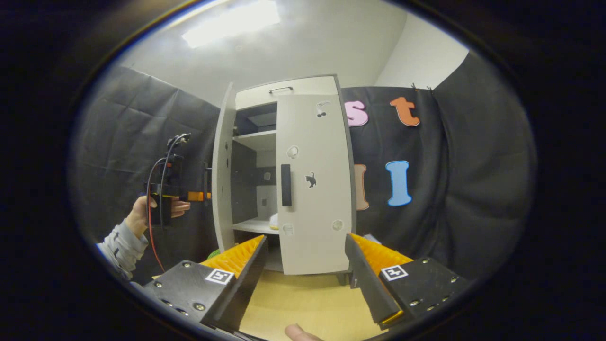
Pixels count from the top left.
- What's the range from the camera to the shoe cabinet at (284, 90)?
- about 59.5 centimeters
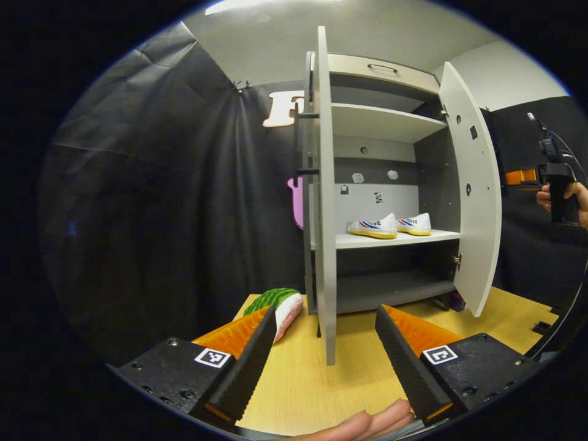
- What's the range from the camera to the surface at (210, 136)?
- about 73.4 centimeters
